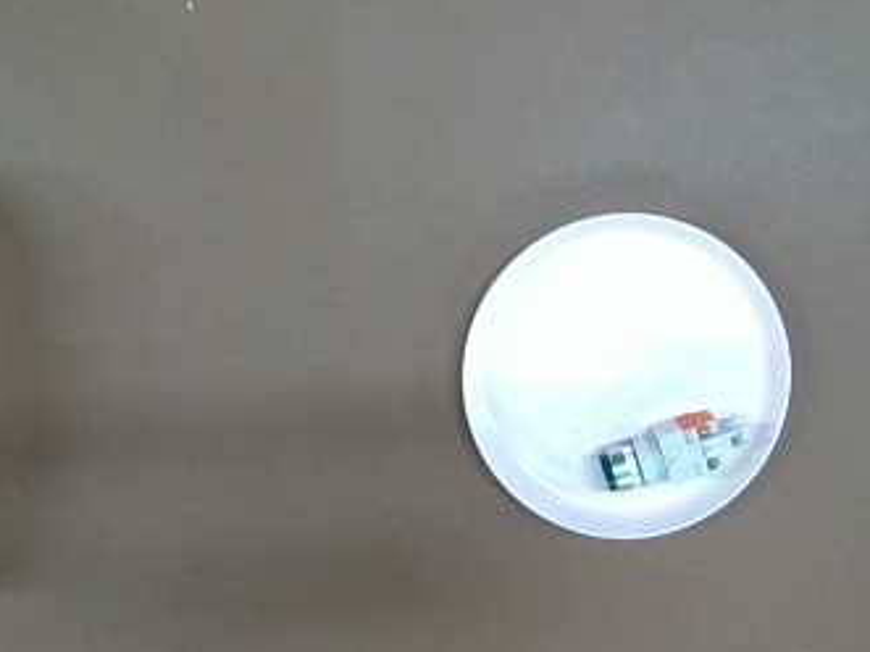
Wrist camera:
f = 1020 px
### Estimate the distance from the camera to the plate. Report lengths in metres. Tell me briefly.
It's 0.584 metres away.

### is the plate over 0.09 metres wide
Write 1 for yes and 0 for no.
1

